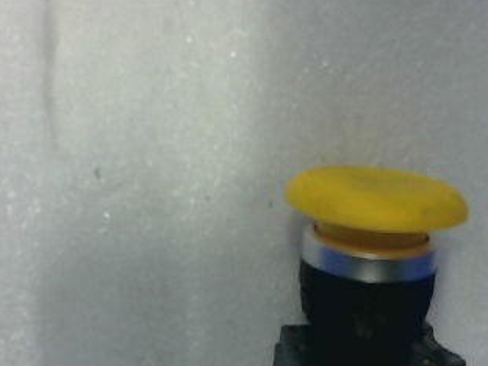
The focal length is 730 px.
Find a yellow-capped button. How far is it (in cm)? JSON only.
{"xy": [385, 200], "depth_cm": 14.3}
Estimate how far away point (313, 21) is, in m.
0.17
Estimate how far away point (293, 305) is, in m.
0.18
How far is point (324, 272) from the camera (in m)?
0.15
